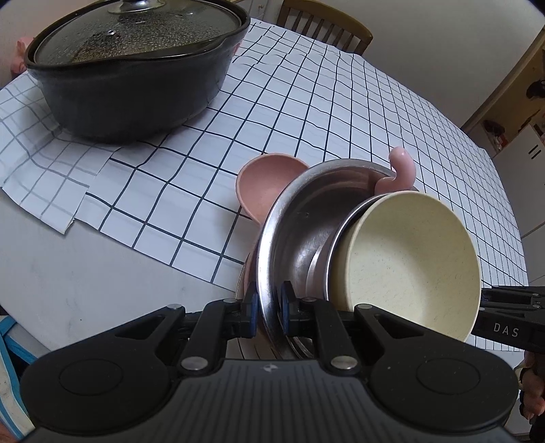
(1) From the camera's point of view, is the point at (283, 54) more than 60 cm away? True or false?
Solution: false
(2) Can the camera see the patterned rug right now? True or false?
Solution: false
(3) Depth of the black lidded pot at (136, 75) from the viewer in cm?
Solution: ~15.5 cm
(4) Find a checked tablecloth. Give the pixel, then the depth in cm.
Solution: (306, 112), 36.0 cm
(5) Give me the range from the camera to the wooden chair. I need it in cm.
Solution: ~90.1 cm
(6) Which of the two, the point at (345, 210) or the point at (335, 270), is further from the camera?
Solution: the point at (345, 210)
